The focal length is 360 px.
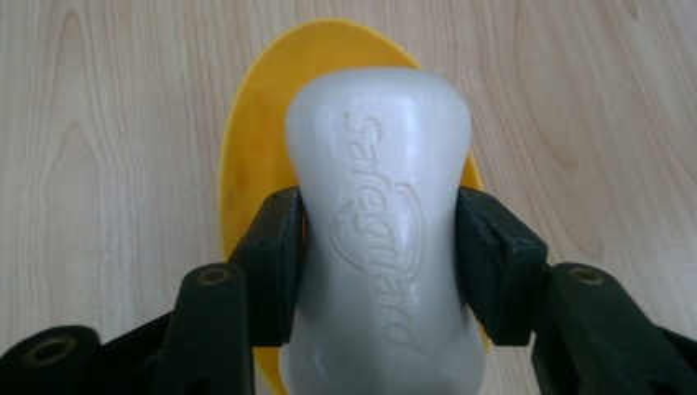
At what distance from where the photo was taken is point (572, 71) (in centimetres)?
17.7

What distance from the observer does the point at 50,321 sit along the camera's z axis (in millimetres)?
143

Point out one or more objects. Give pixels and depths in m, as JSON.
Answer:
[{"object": "yellow dish", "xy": [255, 140], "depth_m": 0.118}]

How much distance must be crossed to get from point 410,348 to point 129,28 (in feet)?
0.63

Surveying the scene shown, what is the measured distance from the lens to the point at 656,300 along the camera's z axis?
0.501ft

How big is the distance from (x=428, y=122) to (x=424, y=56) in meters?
0.11

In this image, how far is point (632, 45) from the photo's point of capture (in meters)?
0.18

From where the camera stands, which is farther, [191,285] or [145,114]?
[145,114]

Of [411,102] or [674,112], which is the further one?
[674,112]

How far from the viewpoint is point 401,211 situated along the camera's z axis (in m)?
0.08

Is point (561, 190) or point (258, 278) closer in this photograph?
point (258, 278)

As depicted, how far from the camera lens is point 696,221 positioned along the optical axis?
6.35 inches

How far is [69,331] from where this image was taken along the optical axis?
57 mm

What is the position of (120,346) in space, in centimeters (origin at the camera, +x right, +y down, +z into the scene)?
(-3.9, 2.6, 6.1)

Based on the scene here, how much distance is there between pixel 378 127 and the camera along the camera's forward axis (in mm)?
82

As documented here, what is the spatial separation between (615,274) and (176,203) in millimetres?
194

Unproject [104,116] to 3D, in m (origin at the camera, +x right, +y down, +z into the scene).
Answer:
(-0.112, -0.037, 0.163)
